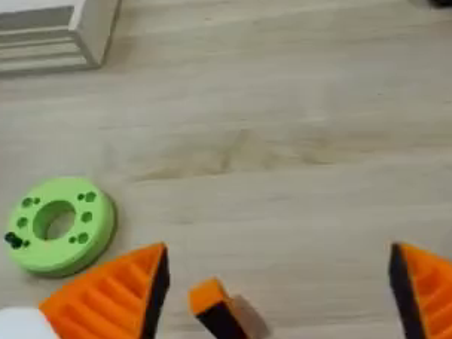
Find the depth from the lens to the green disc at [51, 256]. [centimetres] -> 43.2 centimetres
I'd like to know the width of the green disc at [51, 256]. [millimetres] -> 85 millimetres
